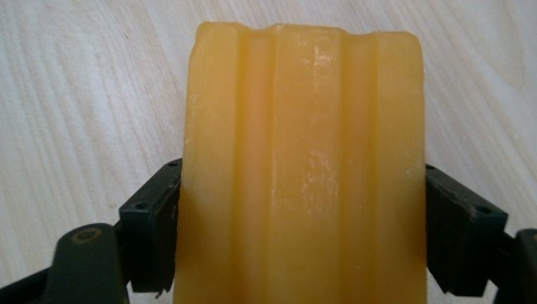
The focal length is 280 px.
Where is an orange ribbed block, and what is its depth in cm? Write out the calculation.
Location: (303, 203)
Edge pixels: (184, 163), (423, 163)
Size in the image = 423 - 184 = 239 px
Physical size ≈ 6.8 cm
Distance from the camera = focal length × physical size / size in the image = 280 × 6.8 / 239 = 8.0 cm
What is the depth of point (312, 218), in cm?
7.5
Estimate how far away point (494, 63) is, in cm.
12.0
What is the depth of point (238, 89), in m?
0.080
